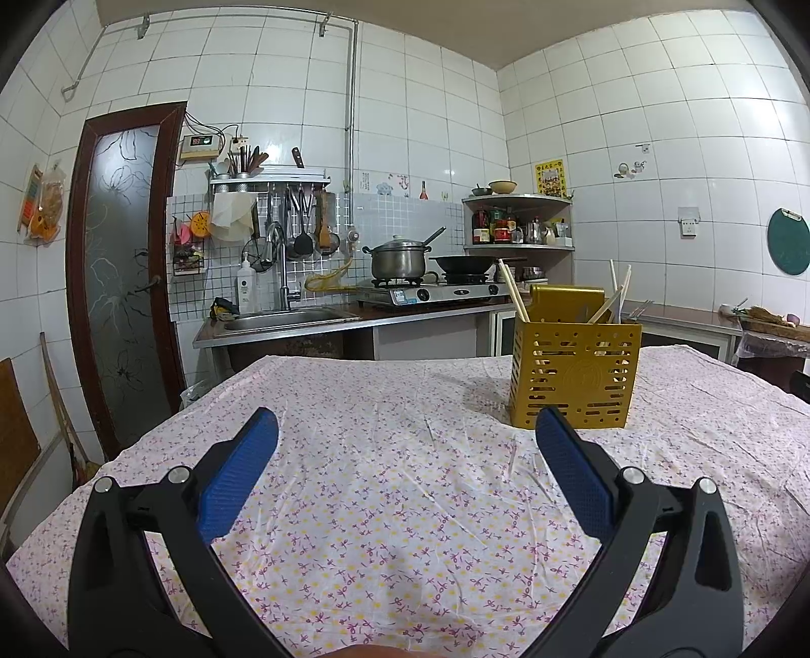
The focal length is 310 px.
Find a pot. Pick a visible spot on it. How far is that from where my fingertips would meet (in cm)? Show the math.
Where the fingertips would meet: at (404, 404), depth ≈ 13.1 cm
Pot: at (398, 259), depth ≈ 132.6 cm
Forward = object depth - fingertip depth = 132.6 - 13.1 = 119.5 cm
Right of the fingertips ≈ -2.9 cm
Down from the fingertips ≈ -30.9 cm
Total distance = sqrt(forward^2 + right^2 + down^2) = sqrt(119.5^2 + (-2.9)^2 + (-30.9)^2) = 123.5 cm
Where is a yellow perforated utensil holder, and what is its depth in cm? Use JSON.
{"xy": [580, 368], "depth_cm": 30.8}
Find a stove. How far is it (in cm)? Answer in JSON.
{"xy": [392, 293], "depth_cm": 119.9}
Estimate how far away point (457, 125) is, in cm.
188.0
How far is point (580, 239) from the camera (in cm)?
177.9
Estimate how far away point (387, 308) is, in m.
1.286
